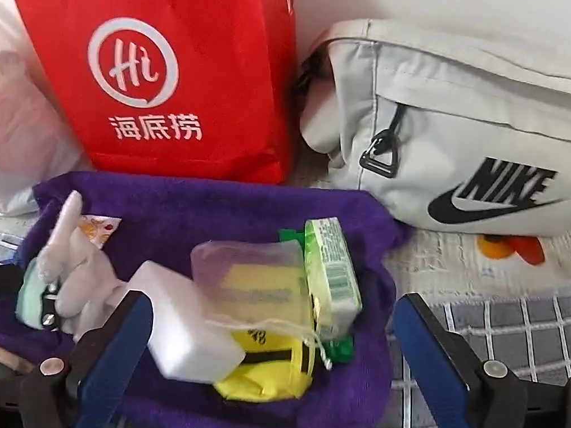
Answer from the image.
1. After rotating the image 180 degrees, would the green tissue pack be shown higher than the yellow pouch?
no
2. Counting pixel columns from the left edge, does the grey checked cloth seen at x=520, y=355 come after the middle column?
yes
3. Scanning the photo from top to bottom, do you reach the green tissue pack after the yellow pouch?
no
